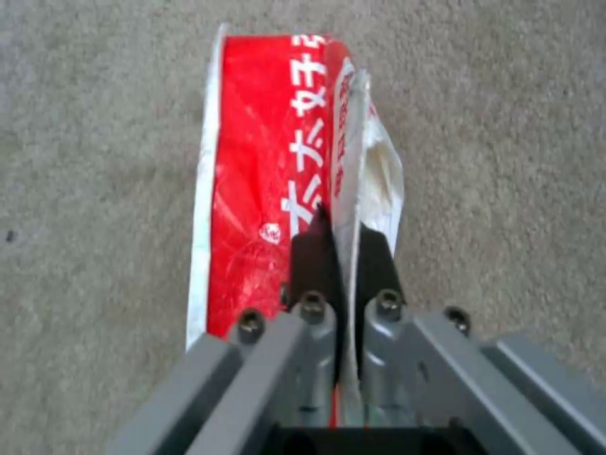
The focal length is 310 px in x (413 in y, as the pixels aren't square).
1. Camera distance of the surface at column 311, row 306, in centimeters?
9.2 centimeters
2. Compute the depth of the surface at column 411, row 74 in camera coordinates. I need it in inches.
6.8 inches
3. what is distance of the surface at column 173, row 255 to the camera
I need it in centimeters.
14.7 centimeters
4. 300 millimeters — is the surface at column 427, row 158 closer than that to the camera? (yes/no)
yes
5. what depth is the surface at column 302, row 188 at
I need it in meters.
0.145 meters
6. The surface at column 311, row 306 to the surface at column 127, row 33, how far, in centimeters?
16.0 centimeters
